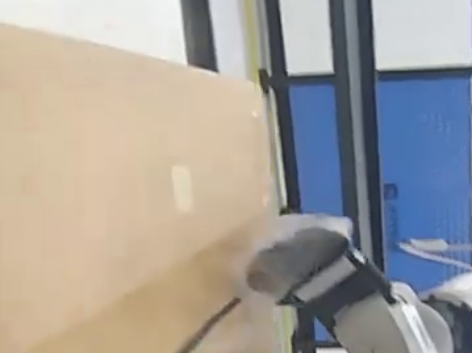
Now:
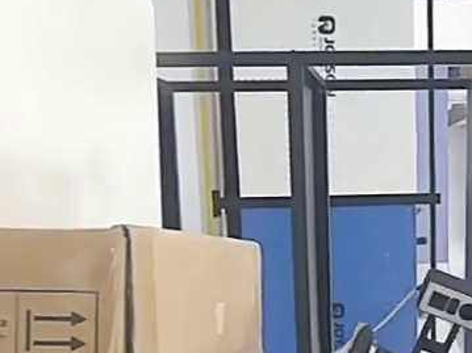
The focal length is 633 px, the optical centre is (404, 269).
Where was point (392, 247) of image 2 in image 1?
[445, 121]
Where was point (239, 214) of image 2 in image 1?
[287, 94]
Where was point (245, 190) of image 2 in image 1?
[290, 68]
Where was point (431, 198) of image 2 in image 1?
out of view
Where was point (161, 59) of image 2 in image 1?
out of view
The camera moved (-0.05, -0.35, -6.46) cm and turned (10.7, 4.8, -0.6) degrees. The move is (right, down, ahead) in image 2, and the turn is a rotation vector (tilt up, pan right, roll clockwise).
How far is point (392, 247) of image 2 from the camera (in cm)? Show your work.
Same point in image 1: (445, 121)
Lens distortion: small
Corrected for the turn = (445, 121) rotated by (-10.7, -4.8, 0.6) degrees = (392, 242)
Disparity in y = 242 − 247 = -5 px, too small to triangulate
Depth by eye ≈ 323.6 cm
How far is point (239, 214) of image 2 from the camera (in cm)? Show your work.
Same point in image 1: (287, 94)
Lens distortion: small
Corrected for the turn = (287, 94) rotated by (-10.7, -4.8, 0.6) degrees = (237, 213)
Disparity in x = 237 − 239 = -2 px, too small to triangulate
Depth by eye ≈ 313.2 cm
